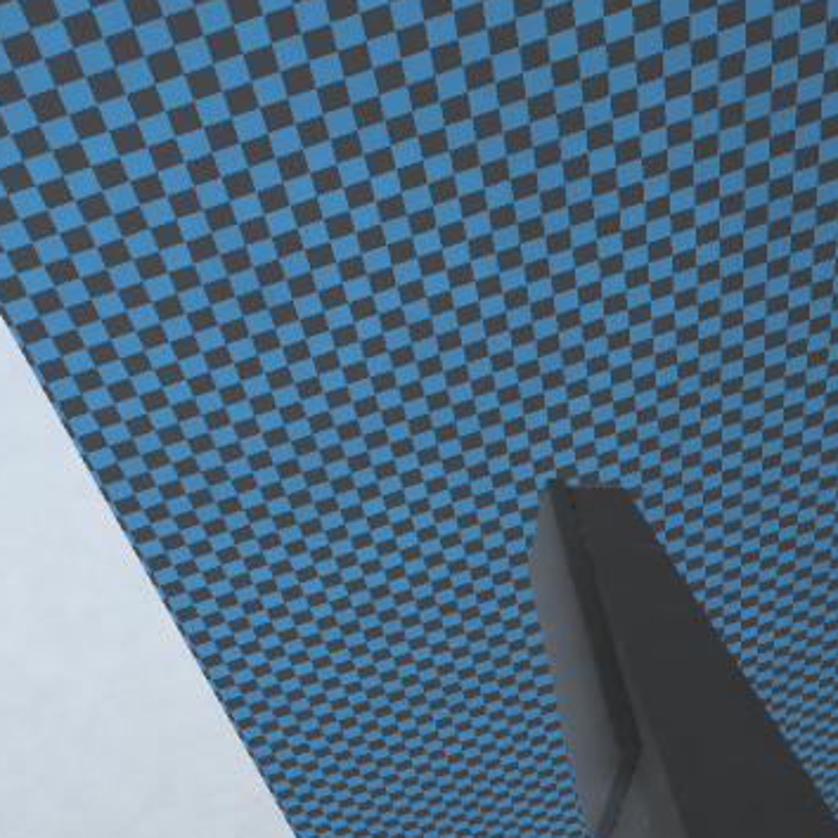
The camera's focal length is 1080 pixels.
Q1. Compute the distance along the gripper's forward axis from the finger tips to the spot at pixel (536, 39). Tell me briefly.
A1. 34.0 cm forward.

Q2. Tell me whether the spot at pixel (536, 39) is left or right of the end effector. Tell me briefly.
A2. Right, that's it.

